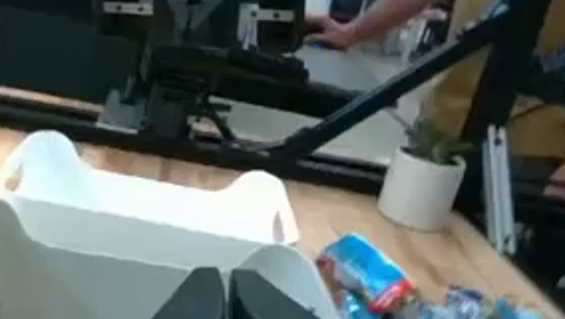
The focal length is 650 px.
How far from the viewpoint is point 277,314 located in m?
0.086

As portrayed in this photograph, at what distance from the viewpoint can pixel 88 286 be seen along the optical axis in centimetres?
34.5

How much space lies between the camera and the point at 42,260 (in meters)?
0.337

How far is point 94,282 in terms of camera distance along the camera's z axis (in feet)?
1.130

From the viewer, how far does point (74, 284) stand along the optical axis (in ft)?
1.132

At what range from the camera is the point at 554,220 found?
849 mm

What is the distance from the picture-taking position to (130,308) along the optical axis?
0.352 metres

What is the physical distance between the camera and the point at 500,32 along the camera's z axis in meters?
0.790

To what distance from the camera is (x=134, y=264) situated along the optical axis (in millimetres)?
347
